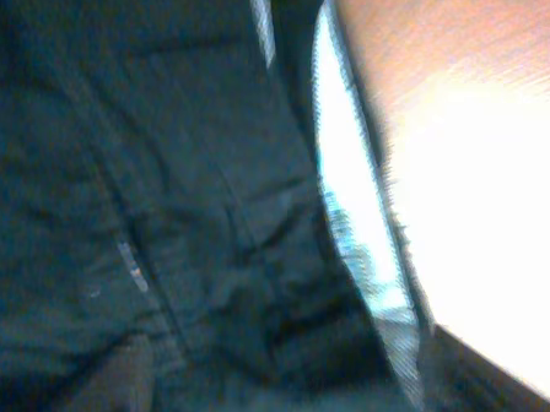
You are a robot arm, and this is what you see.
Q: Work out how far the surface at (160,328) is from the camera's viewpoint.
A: 22.6 cm from the camera.
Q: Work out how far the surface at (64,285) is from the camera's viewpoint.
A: 21.6 cm from the camera.
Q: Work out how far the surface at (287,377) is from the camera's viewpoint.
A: 24.3 cm from the camera.
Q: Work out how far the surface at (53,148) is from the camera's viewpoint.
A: 19.9 cm from the camera.
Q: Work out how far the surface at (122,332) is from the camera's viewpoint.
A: 22.7 cm from the camera.
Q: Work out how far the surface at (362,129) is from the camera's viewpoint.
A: 21.1 cm from the camera.
